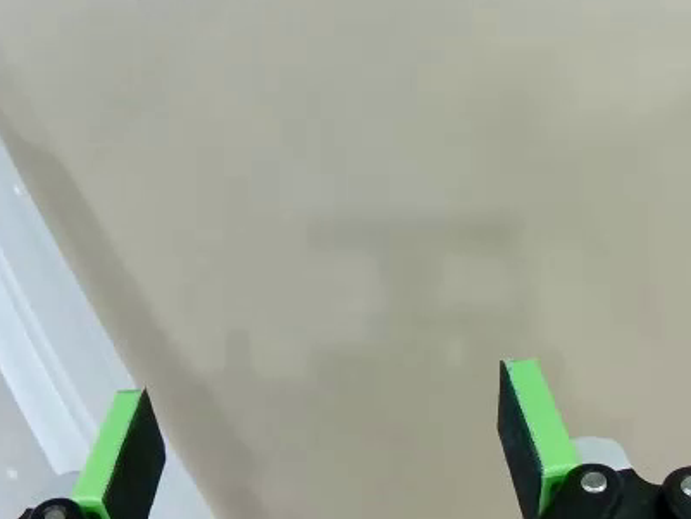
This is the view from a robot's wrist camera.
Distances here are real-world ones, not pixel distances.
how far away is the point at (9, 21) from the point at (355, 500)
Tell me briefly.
Looks like 28.3 centimeters.
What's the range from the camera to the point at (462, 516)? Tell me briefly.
Approximately 24.0 centimeters.
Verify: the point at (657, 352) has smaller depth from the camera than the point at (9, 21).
Yes.
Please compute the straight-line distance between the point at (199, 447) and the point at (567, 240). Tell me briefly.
Close to 17.4 centimeters.
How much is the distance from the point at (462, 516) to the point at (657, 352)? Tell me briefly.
About 10.4 centimeters, straight-line.
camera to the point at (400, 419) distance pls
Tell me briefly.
24.4 centimeters.
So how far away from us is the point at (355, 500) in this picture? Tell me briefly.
24.5 centimeters, roughly.
